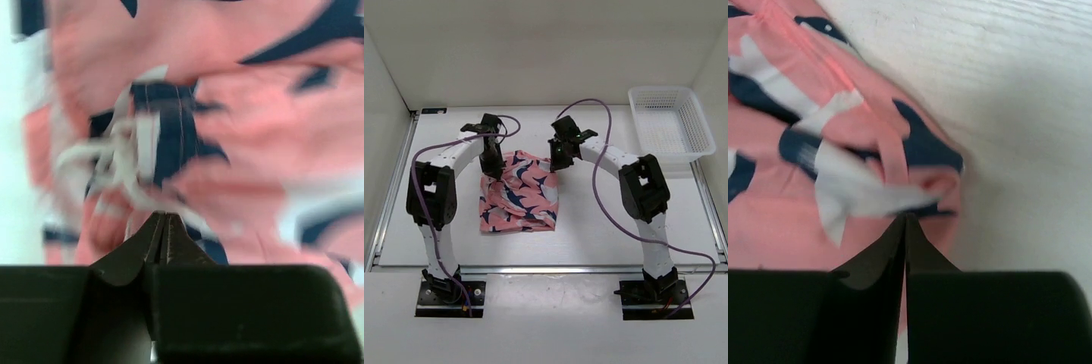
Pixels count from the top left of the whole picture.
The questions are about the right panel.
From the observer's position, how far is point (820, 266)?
0.491 feet

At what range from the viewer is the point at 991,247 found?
0.172 meters

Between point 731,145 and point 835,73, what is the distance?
6.1cm

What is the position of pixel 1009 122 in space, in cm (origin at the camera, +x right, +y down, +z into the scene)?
(4.9, -2.9, 14.5)

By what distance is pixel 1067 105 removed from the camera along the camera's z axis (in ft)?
0.440

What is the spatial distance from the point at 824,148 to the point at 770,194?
3.8 cm

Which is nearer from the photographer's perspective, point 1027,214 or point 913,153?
point 913,153

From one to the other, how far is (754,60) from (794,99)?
0.027 meters

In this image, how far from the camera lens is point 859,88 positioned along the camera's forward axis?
0.142 m

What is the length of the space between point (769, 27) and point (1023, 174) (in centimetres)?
14.6

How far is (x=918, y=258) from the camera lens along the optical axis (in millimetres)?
89

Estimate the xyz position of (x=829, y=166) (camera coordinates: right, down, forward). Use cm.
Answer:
(-3.6, -0.7, 13.5)

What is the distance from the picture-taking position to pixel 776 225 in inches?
5.81

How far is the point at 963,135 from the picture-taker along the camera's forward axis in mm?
155

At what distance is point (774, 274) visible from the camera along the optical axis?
0.034m

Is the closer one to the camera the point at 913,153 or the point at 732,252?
the point at 913,153

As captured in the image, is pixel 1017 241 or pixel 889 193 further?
pixel 1017 241
